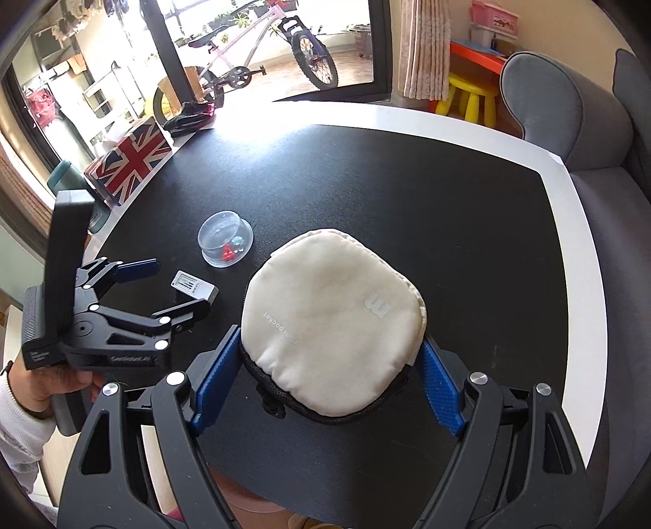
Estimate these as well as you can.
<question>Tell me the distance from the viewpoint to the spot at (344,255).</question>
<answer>11.4 centimetres.</answer>
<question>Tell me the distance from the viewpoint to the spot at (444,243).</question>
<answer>21.7 centimetres.</answer>
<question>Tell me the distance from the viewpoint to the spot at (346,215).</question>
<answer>24.9 centimetres.</answer>
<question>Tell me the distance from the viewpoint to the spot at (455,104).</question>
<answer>101.8 centimetres.</answer>
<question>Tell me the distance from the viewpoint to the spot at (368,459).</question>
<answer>13.6 centimetres.</answer>
